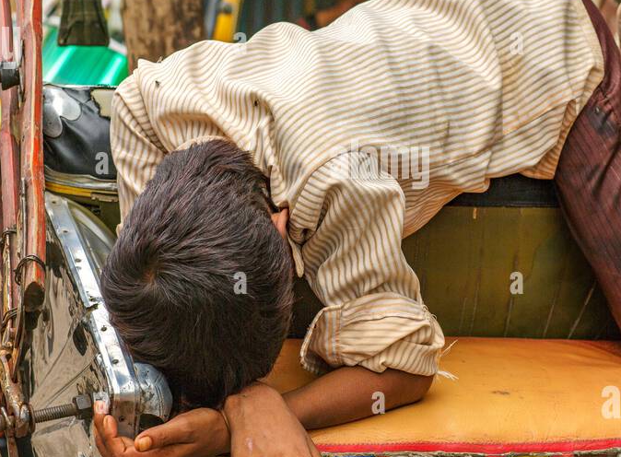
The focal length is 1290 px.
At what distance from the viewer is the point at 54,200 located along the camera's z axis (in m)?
2.31

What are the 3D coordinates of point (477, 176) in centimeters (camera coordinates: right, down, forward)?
(30, -9, 228)

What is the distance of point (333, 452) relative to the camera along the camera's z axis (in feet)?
6.51

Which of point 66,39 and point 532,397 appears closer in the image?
point 532,397

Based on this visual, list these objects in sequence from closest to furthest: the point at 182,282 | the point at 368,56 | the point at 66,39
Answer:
the point at 182,282, the point at 368,56, the point at 66,39

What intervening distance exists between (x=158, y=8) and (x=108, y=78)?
1.10ft

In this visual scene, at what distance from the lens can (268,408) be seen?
1914 millimetres

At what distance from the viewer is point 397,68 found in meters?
2.22

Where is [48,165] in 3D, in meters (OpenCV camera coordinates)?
(-0.48, -0.12, 2.40)

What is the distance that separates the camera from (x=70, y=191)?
2.41 meters

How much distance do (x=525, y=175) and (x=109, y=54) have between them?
1.55 metres

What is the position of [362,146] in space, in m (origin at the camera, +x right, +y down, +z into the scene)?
(0.08, -0.13, 2.09)

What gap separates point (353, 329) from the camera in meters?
2.05

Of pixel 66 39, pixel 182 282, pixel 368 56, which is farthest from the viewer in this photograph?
pixel 66 39

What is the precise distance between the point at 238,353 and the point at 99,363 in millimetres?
204

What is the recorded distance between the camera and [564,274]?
2522 millimetres

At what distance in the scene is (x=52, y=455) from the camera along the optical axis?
226cm

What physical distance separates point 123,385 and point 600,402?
82 cm

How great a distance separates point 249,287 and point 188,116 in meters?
0.37

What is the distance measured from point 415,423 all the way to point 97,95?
889mm

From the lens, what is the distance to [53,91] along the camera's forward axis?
242 cm

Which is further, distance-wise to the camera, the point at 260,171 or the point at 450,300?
the point at 450,300

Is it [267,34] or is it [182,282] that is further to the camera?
[267,34]
